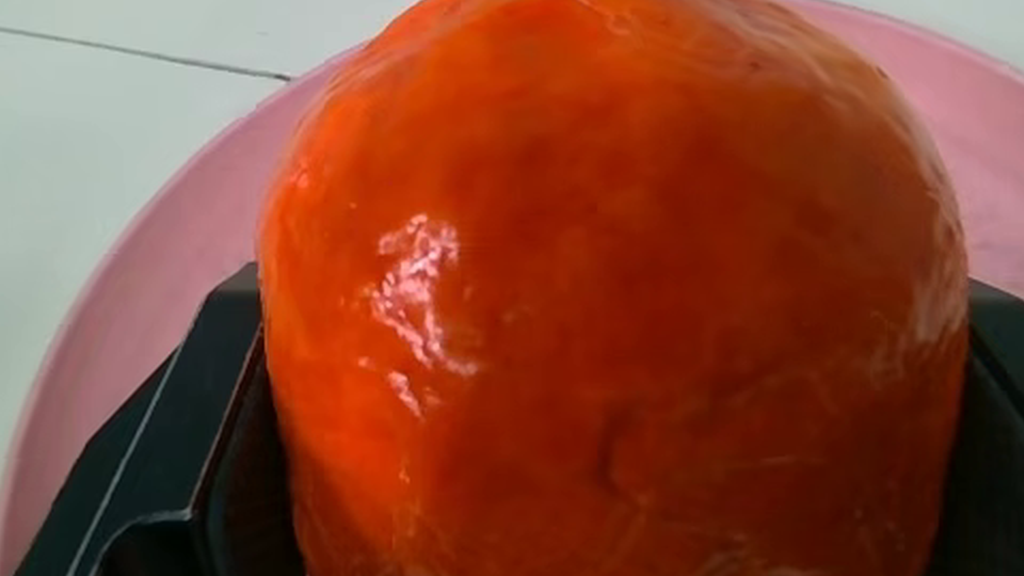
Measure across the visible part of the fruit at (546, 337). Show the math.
Actual size ≈ 5.5 cm
Opposite edges: (265, 337), (967, 337)
Apparent size = 967 - 265 = 702 px
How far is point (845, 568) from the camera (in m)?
0.063
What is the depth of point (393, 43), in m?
0.073
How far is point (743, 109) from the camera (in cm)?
6.0
